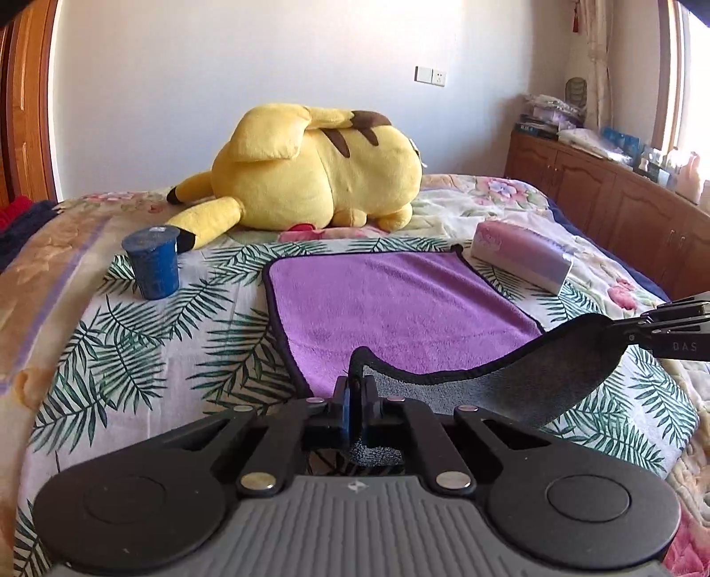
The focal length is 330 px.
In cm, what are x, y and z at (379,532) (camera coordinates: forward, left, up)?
(4.7, -0.3, -3.8)

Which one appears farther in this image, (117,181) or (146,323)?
(117,181)

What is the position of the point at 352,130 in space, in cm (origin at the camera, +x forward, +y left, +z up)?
(53.9, 1.3, 32.3)

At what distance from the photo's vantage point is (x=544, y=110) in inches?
53.57

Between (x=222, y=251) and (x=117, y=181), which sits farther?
(x=117, y=181)

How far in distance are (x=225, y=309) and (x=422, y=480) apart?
0.300m

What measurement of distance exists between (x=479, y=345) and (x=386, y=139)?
427 mm

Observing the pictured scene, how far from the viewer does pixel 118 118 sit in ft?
3.413

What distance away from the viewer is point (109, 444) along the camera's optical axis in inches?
6.74

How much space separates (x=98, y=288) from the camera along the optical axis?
1.007ft

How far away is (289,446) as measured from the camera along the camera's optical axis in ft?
0.239

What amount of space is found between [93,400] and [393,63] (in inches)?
66.99

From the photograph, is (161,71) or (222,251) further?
(161,71)

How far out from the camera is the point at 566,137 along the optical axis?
126.0 cm

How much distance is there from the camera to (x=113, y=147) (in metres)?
1.110

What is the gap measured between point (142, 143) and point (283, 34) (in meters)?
0.821

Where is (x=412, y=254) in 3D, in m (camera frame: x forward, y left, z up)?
(0.446, -0.072, 0.073)

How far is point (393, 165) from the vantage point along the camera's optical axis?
551 mm

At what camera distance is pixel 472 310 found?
35.6cm

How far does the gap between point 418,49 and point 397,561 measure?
5.945 ft

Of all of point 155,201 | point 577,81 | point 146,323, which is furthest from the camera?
point 577,81

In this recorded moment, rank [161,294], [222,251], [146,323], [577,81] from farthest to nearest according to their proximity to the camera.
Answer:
[577,81]
[222,251]
[161,294]
[146,323]

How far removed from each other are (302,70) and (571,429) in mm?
1598
